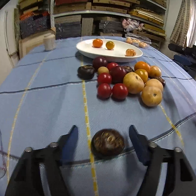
Camera-to-point at (66, 169) range? (in centimeters) Roughly is fine.
9

Which is the more distant of the white plate at (88, 52) and the dark brown fruit at (107, 142)?
white plate

Measured from the camera, is the point at (110, 159) farther than the point at (68, 125)?
no

